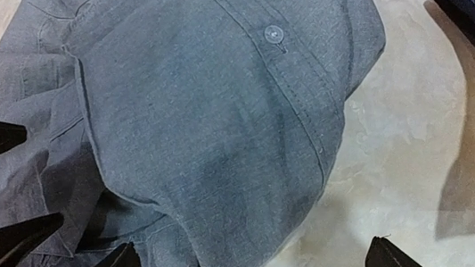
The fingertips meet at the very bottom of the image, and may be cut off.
The gap from the gripper tips to the button near (273, 32) is around 13cm.
